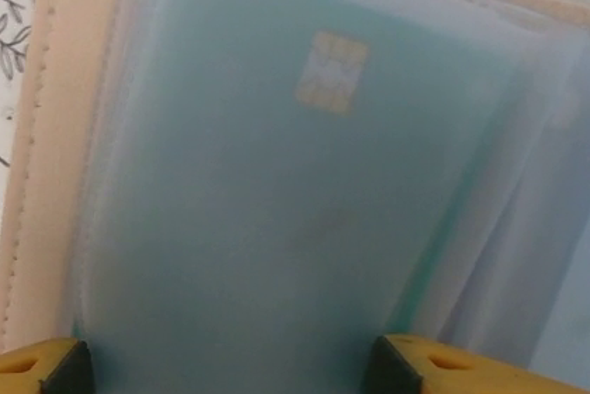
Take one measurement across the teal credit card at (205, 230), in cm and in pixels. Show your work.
True size ≈ 5.4 cm
Edge pixels: (91, 193), (406, 296)
Size in the image = √((406 − 91)² + (296 − 193)²) = 331 px
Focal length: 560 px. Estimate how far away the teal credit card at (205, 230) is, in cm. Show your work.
Depth = focal length × true size ÷ size in the image = 560 × 5.4 ÷ 331 = 9.1 cm
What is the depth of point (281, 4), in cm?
8.5
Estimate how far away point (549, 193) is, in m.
0.085
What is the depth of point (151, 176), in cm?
8.9
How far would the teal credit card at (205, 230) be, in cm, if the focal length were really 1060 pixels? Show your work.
Depth = focal length × true size ÷ size in the image = 1060 × 5.4 ÷ 331 = 17.3 cm
